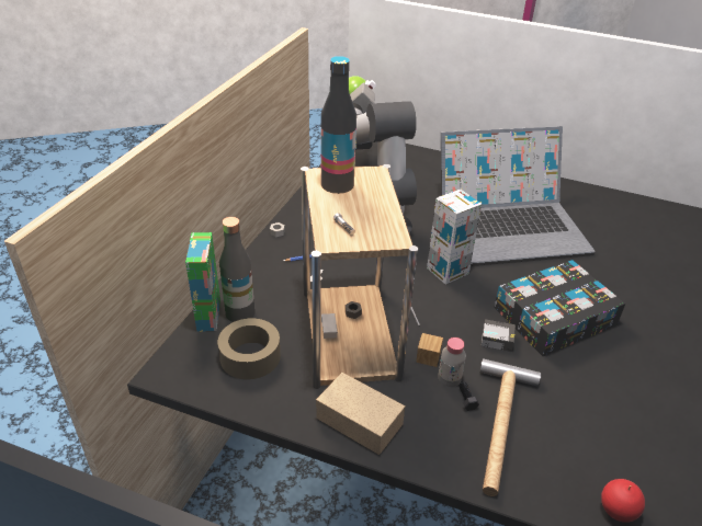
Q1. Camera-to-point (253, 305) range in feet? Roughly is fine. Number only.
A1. 4

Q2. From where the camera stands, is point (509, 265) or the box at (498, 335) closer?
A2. box at (498, 335)

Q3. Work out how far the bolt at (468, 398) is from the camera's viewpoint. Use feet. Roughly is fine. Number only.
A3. 4

